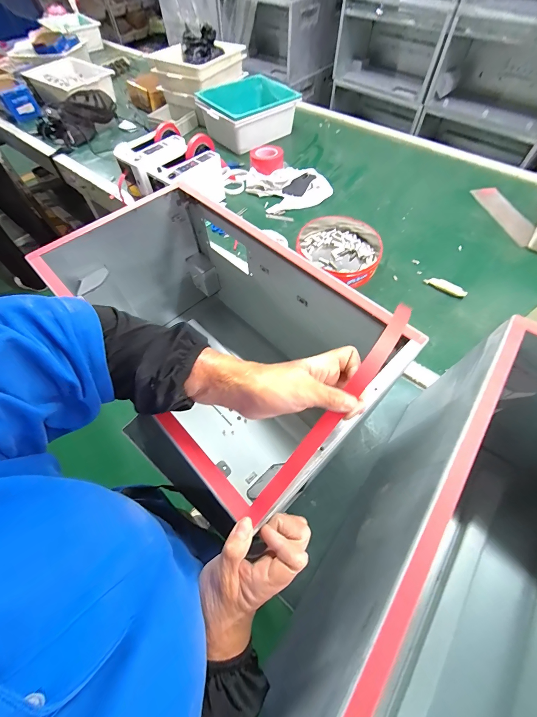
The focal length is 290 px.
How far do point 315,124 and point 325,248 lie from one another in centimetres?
75.6

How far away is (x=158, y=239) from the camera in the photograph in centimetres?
61.4

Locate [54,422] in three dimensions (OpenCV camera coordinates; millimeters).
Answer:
(-206, 62, 279)

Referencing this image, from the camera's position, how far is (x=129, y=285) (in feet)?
2.12

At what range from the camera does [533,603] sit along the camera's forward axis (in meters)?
0.45

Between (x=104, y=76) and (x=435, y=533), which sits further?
(x=104, y=76)

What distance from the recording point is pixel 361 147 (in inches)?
44.78

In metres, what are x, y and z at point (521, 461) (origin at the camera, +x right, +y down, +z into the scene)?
(0.459, 0.187, 0.526)

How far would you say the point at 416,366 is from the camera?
670 millimetres

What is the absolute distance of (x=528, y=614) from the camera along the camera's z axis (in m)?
0.44

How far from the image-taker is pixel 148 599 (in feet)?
0.72

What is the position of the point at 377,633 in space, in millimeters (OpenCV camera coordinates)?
(82, 207, 218)

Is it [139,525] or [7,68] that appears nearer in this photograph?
[139,525]

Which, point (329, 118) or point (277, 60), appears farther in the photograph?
point (277, 60)

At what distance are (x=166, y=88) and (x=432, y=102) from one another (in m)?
1.16

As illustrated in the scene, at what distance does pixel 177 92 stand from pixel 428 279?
134.8 cm

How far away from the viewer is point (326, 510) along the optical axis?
1.714ft

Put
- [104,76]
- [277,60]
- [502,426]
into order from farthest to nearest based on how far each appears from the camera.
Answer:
[277,60]
[104,76]
[502,426]

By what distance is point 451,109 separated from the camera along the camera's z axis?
1230 mm

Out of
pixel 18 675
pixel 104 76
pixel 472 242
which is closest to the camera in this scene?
pixel 18 675

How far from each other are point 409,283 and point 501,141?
107.3 cm

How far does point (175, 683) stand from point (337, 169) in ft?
4.41

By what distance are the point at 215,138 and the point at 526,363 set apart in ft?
4.27
